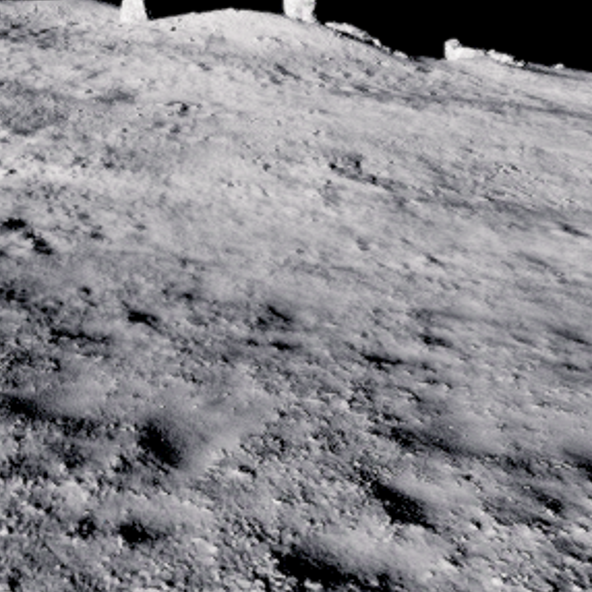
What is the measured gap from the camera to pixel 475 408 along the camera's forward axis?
679 centimetres

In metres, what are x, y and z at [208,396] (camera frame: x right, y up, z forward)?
(-0.90, -1.11, 7.26)

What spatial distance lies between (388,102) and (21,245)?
22.5 m

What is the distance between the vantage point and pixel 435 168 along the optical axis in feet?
69.5

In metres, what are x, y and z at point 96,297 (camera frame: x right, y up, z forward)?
(-2.93, -0.11, 10.84)

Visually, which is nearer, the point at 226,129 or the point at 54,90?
the point at 226,129

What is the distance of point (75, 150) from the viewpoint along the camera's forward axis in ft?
76.3

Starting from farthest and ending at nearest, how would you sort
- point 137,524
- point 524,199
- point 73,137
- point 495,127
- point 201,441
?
point 495,127
point 73,137
point 524,199
point 201,441
point 137,524

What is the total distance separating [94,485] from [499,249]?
1033 cm

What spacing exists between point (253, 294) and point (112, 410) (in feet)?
14.2

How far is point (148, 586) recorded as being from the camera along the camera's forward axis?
4314mm

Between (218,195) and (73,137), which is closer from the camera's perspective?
(218,195)

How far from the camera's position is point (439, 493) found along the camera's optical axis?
206 inches

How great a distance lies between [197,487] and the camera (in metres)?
5.48

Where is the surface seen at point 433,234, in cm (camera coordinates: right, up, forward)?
(310, 129, 1476)

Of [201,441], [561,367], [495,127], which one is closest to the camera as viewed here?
[201,441]

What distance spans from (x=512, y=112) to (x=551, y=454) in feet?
91.8

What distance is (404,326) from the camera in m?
9.46

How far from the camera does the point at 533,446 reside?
5.96 metres

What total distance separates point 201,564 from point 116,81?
34.0 m

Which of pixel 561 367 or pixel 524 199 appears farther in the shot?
pixel 524 199

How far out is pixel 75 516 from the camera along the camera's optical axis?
16.9 feet

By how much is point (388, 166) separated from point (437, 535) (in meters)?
17.8
